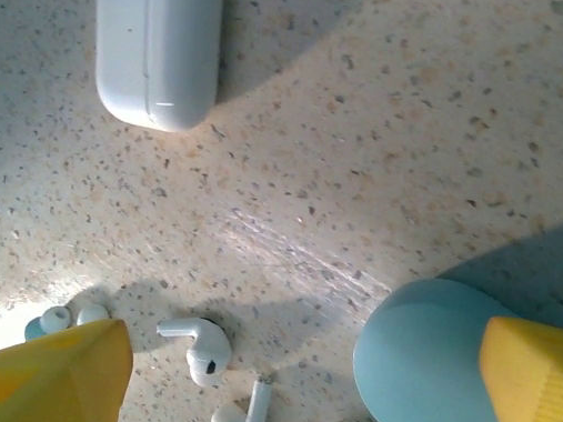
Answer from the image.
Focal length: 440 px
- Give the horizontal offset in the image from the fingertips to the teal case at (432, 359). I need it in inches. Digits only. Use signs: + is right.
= +1.2
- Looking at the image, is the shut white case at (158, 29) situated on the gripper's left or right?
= left
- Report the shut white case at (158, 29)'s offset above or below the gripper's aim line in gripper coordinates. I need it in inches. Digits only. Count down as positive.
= -2.2
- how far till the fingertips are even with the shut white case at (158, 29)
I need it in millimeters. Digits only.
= 63
